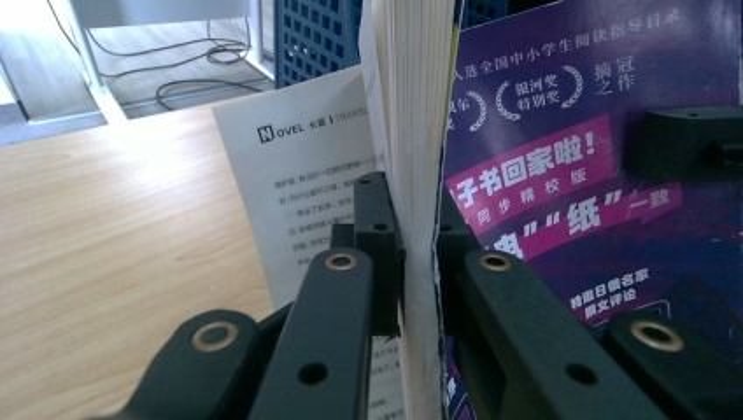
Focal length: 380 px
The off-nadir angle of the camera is 49 deg.
